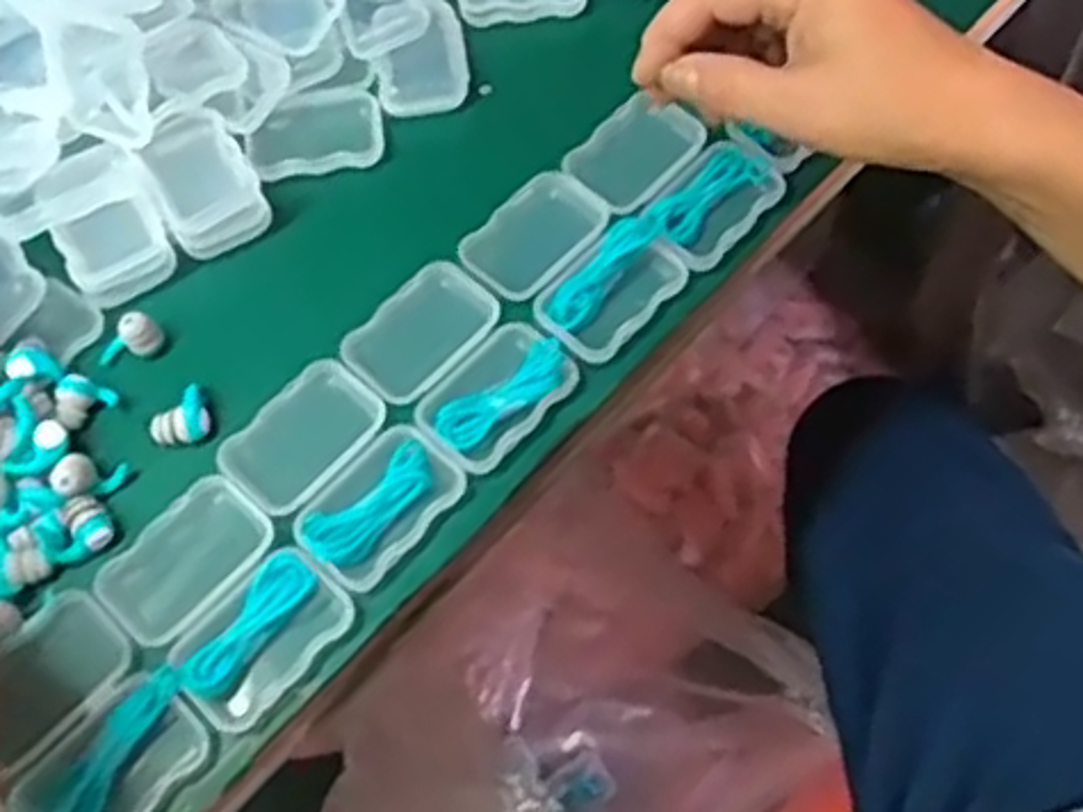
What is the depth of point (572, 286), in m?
0.483
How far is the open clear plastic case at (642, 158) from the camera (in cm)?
50.9
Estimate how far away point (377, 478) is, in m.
0.440
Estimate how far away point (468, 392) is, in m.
0.461
